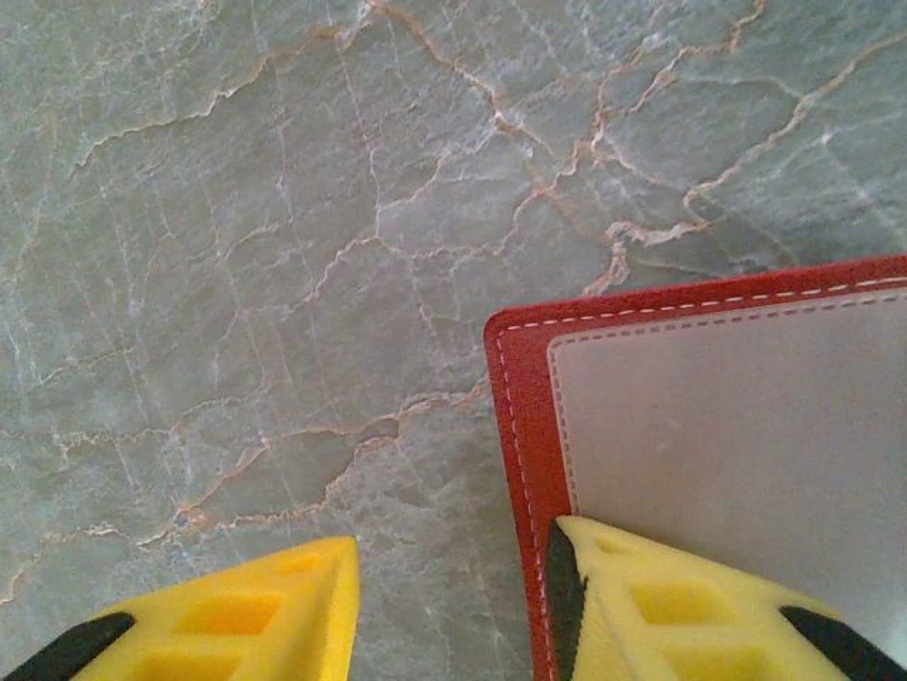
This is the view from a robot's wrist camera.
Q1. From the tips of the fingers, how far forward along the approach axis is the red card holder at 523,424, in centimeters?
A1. Something like 1.2 centimeters.

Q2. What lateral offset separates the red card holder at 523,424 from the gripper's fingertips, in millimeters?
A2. Roughly 12 millimeters to the right for the red card holder at 523,424.

